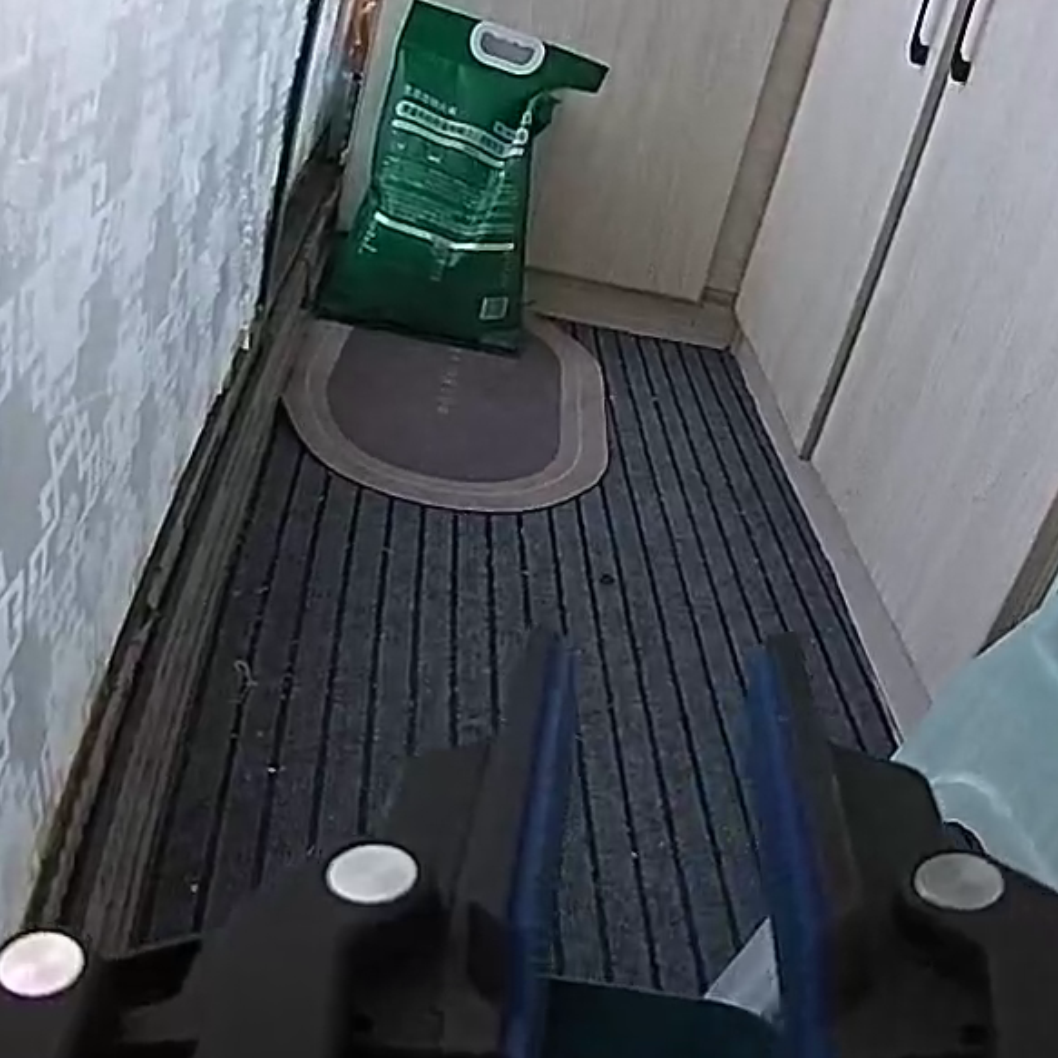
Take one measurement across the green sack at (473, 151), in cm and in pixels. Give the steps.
True size ≈ 41.2 cm
Endpoints: (418, 333), (511, 28)
Size in pixels = √((511 − 418)² + (333 − 28)²) = 319 px
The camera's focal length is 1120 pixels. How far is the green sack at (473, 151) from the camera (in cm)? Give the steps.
Depth = focal length × true size / size in pixels = 1120 × 41.2 / 319 = 144.7 cm
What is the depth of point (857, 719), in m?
0.958
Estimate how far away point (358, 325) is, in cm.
138.1
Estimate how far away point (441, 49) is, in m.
1.356
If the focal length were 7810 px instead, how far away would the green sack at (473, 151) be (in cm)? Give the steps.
Depth = focal length × true size / size in pixels = 7810 × 41.2 / 319 = 1008.7 cm
